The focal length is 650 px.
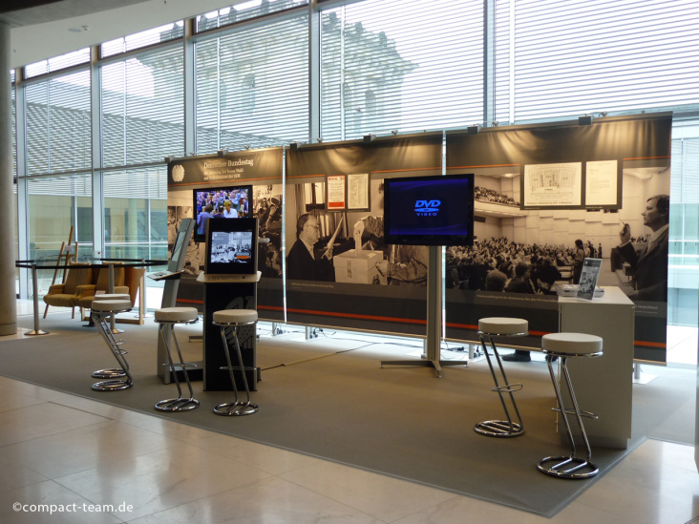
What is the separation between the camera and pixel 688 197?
20.4ft

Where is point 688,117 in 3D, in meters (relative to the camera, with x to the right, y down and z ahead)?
(3.21, -1.36, 6.13)

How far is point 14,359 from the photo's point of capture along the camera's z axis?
725cm

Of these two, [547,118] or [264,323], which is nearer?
[547,118]

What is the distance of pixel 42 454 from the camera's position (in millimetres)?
4078

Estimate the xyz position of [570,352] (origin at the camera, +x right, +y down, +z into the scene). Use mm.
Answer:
(1263, 518, 3709)

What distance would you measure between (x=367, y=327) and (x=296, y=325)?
1282 millimetres

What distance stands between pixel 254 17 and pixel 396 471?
7438 mm

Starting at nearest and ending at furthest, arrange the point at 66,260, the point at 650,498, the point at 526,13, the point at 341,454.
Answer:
the point at 650,498, the point at 341,454, the point at 526,13, the point at 66,260

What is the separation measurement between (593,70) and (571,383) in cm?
386

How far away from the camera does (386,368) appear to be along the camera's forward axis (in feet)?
21.9

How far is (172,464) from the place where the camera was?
390cm

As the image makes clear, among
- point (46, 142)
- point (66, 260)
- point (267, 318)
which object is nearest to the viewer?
point (267, 318)

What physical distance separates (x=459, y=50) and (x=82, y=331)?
6.39m

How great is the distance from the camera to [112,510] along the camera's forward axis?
3.25m

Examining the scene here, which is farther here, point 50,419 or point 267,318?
point 267,318

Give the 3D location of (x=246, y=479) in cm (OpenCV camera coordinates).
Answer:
(-58, 122, 365)

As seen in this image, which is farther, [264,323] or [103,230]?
[103,230]

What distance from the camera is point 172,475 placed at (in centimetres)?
371

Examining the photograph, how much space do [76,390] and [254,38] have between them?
575 cm

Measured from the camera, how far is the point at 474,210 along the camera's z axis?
6.44m

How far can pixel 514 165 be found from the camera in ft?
21.4

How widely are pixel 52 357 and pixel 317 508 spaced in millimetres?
5177
